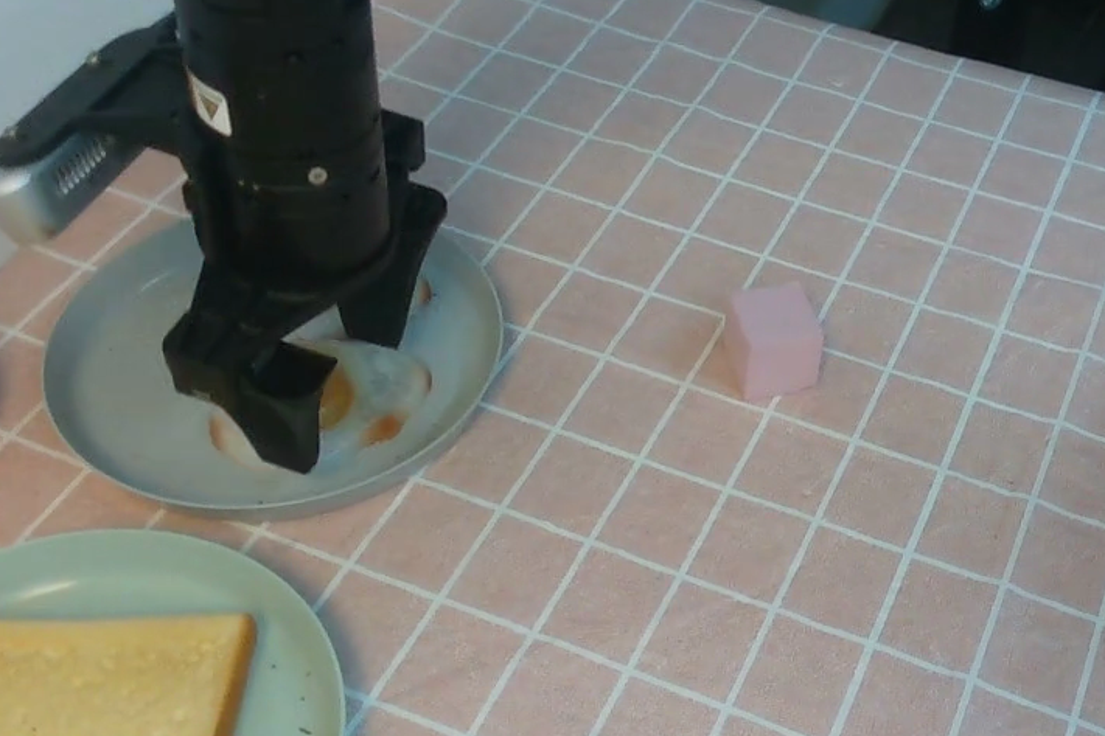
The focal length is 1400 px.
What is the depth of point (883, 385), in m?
0.663
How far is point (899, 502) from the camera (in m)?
0.614
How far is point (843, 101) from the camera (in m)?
0.825
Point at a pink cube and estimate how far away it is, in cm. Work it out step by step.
Position in the image: (771, 317)
Endpoints: (757, 288), (790, 392)
Size in the image = √((790 - 757)² + (392 - 288)²) = 109 px
True size ≈ 5.1 cm
Depth = focal length · true size / size in the image = 1400 · 5.1 / 109 = 65.5 cm
